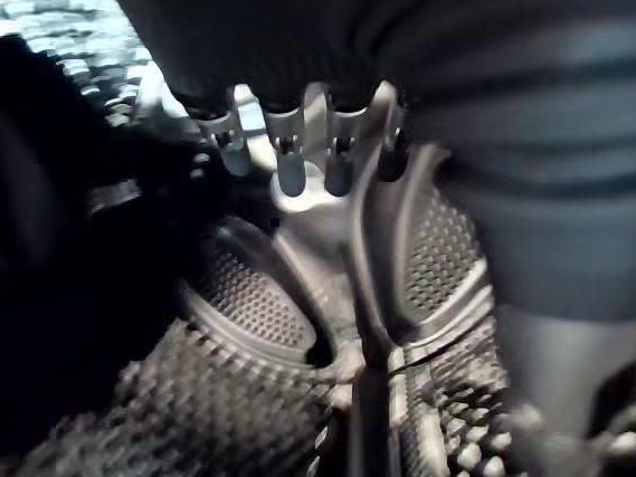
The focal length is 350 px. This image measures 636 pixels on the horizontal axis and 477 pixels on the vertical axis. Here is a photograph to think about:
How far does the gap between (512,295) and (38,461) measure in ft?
0.48

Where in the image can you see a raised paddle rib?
[368, 293]

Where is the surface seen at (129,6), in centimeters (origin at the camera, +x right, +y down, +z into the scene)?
(-3.7, -4.5, 7.0)

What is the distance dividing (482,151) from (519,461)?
10.1 cm

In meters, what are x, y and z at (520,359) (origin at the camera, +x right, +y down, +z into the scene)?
(0.043, 0.026, 0.074)

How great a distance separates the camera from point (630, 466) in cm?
9.0

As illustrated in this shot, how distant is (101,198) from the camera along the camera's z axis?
0.372 ft

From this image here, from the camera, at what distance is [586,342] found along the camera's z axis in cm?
6.1

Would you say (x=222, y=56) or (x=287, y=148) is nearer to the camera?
(x=222, y=56)

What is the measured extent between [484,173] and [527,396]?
51 millimetres

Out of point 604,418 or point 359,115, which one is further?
point 359,115

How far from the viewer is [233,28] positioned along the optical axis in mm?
69

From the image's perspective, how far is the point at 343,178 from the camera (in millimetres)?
160

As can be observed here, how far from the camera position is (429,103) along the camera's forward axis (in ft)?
0.21

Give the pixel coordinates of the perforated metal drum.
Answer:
(250, 304)

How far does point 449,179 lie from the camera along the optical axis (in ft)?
0.23

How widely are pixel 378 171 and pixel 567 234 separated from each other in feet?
0.37

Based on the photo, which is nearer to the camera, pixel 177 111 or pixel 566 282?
pixel 566 282

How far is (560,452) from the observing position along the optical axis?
8.6cm
